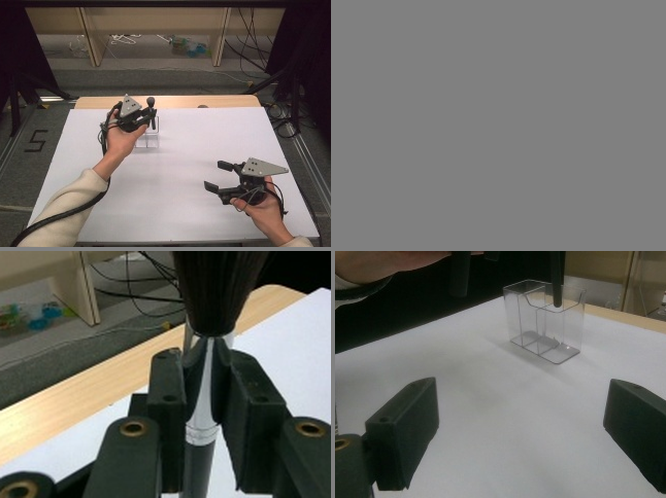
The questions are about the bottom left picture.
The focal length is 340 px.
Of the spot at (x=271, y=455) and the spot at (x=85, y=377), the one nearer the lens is the spot at (x=271, y=455).
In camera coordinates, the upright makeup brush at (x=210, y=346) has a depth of 9.0 cm.
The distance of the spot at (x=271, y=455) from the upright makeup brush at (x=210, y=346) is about 3.2 cm.
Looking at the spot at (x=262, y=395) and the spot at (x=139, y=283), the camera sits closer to the spot at (x=262, y=395).
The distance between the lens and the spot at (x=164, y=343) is 47.5 cm.
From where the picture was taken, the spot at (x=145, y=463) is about 6.2 cm away.
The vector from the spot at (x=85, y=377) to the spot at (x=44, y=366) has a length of 127.0 cm.
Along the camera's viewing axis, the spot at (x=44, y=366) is 160.7 cm out.
